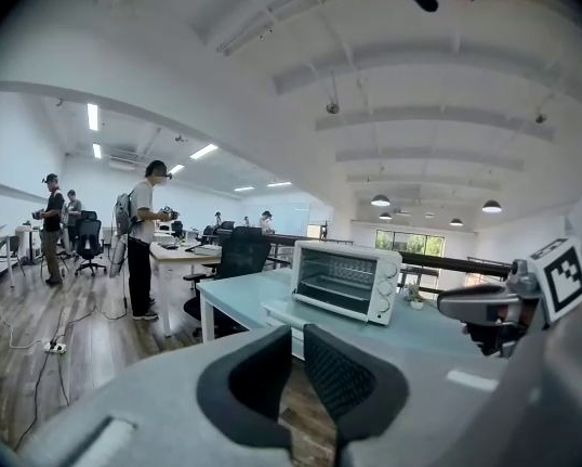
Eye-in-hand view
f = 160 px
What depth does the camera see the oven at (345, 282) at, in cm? The oven at (345, 282) sits 78 centimetres from the camera.
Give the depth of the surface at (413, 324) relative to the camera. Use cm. Measured from the camera, the surface at (413, 324) is 48 centimetres away.
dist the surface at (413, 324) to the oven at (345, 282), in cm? A string stretched from the surface at (413, 324) to the oven at (345, 282) would measure 37 centimetres.
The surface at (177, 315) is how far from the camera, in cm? Seen from the camera, the surface at (177, 315) lies at a depth of 160 centimetres.
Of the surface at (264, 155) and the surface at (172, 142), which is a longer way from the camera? Comparing the surface at (264, 155) with the surface at (172, 142), the object at greater depth is the surface at (172, 142).
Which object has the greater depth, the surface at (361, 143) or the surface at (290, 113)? Measured from the camera, the farther of the surface at (361, 143) and the surface at (290, 113) is the surface at (361, 143).
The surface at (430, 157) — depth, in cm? The surface at (430, 157) appears at a camera distance of 315 centimetres.
